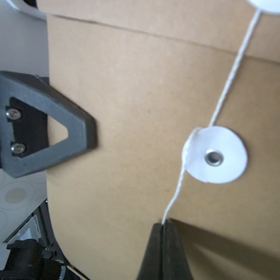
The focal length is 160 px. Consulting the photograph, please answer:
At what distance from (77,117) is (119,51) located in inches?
1.56

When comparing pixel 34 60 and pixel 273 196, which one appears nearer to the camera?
pixel 273 196

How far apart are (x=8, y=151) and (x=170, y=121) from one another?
4.62 inches

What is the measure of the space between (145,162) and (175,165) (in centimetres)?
1.6

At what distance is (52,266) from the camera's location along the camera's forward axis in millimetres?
454

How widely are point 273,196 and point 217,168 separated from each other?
22 millimetres

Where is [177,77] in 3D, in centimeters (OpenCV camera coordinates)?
(1.5, -2.2, 6.1)

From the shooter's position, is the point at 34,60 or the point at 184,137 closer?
the point at 184,137

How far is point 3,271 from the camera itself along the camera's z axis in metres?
0.36

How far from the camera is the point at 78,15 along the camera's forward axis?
80 mm

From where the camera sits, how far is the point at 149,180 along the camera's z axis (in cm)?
8.5

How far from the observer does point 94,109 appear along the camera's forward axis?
0.305 feet

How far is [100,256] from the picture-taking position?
13.9cm

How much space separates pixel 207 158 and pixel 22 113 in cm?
12.0

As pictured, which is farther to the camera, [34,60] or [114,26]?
[34,60]

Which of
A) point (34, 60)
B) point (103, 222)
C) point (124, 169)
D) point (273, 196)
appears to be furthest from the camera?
point (34, 60)

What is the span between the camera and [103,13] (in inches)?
2.82

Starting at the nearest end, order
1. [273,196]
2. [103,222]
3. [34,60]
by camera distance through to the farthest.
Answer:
[273,196] < [103,222] < [34,60]

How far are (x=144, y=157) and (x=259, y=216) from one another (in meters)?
0.06

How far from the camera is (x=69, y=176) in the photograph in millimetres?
125

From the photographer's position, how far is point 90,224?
0.13 m

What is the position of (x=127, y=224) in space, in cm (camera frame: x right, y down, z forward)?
(-0.7, 4.9, 10.5)

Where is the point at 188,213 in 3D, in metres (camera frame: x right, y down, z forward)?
(0.024, 0.033, 0.078)
